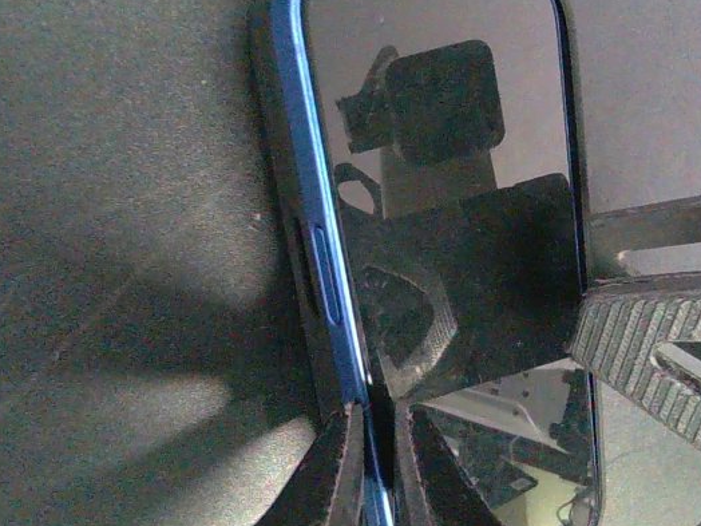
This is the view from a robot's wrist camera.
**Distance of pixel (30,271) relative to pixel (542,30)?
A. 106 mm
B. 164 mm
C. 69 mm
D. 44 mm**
A

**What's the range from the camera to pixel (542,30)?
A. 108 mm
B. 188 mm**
A

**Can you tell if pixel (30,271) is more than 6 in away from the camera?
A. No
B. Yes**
A

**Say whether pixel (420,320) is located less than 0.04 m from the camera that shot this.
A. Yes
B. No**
B

